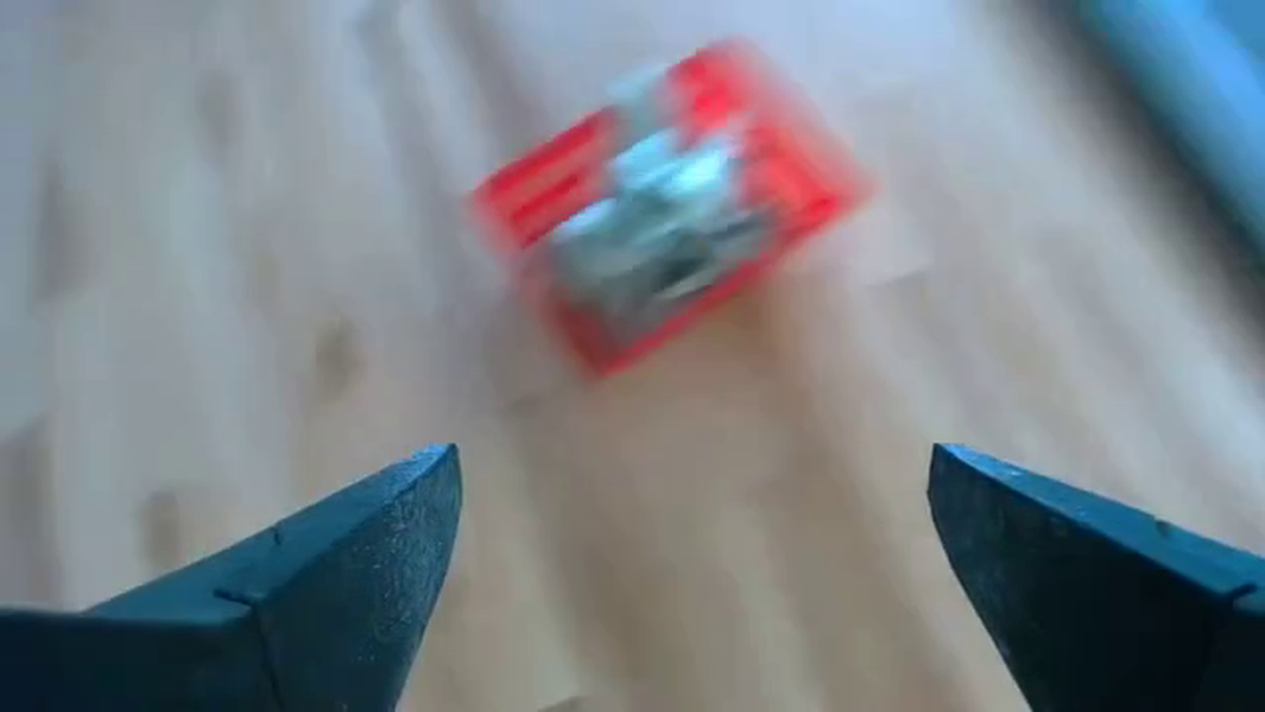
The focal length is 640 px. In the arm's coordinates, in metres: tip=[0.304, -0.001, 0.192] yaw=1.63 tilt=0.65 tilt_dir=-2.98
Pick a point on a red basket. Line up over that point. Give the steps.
Red basket: at (801, 178)
Spot straight below the gripper: (692, 519)
Error right in the picture ≈ 0.057 m
Error up in the picture ≈ 0.162 m
Picture right, in the arm's axes = (cos(yaw), sin(yaw)) = (cos(1.63), sin(1.63)) = (-0.059, 0.998)
Picture up, in the arm's axes = (-sin(yaw), cos(yaw)) = (-0.998, -0.059)
Move = error right · picture right + error up · picture up = 0.057 · (-0.059, 0.998) + 0.162 · (-0.998, -0.059) = (-0.165, 0.047) m
Target = tip + move = (0.304, -0.001) + (-0.165, 0.047) = (0.139, 0.046) m
Distance to move = √((-0.165)² + 0.047²) = 0.172 m
Lined up before moving (within 0.02 m)? 0.172 ≥ 0.02, so no
